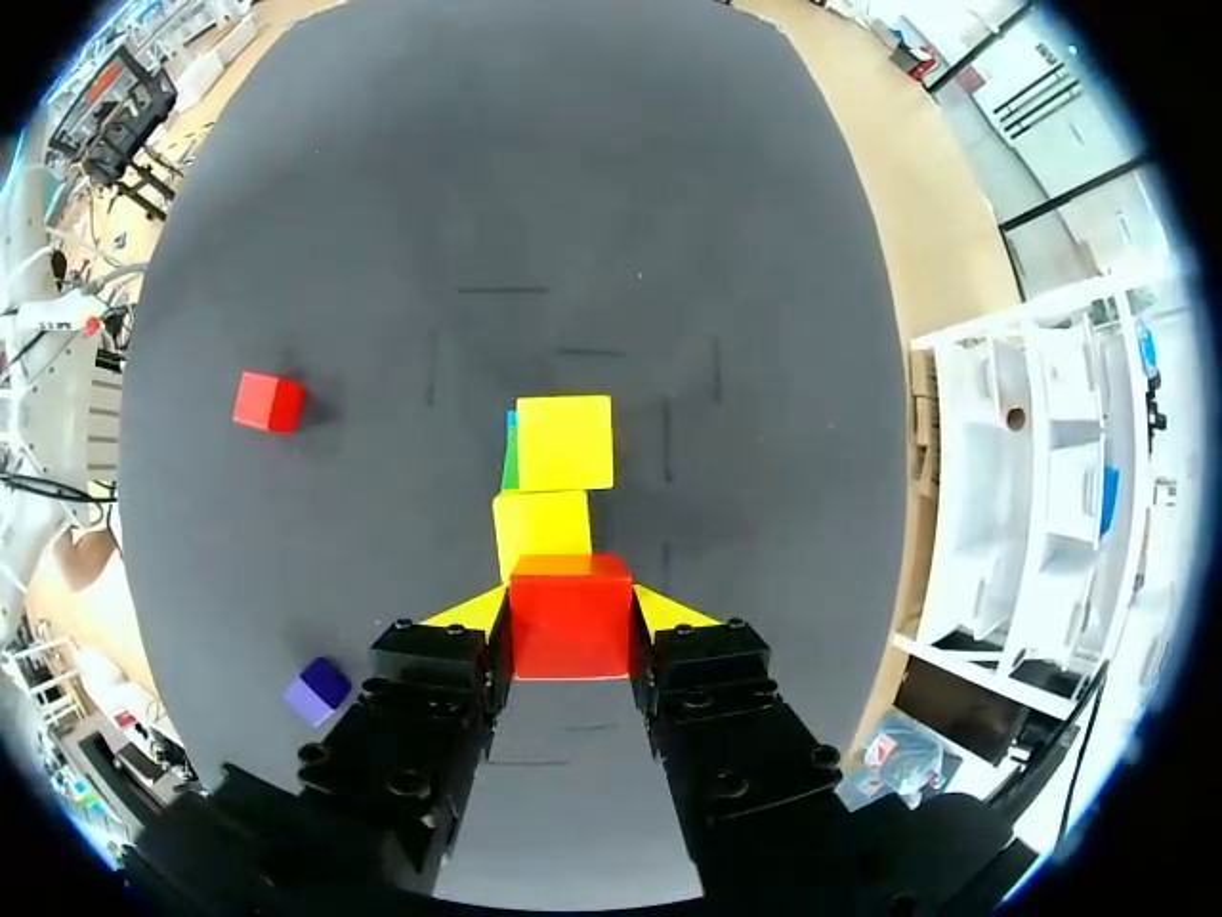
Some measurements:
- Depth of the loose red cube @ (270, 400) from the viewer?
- Approx. 6.6 inches
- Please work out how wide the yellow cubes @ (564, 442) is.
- Approx. 1.2 inches
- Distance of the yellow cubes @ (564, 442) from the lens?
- Approx. 5.0 inches
